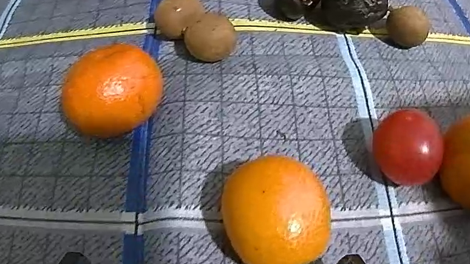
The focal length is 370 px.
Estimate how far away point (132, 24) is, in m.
0.197
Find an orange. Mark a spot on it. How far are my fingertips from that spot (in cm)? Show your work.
Where the fingertips would meet: at (212, 254), depth ~ 13.1 cm
Orange: at (275, 207), depth ~ 11.1 cm
Ahead = object depth - fingertip depth = 11.1 - 13.1 = -2.0 cm
Right of the fingertips ~ 1.9 cm
Down from the fingertips ~ -1.9 cm
Straight-line distance = sqrt(ahead**2 + right**2 + down**2) = sqrt((-2.0)**2 + 1.9**2 + (-1.9)**2) = 3.3 cm
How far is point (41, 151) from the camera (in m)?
0.156
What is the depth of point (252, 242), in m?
0.111
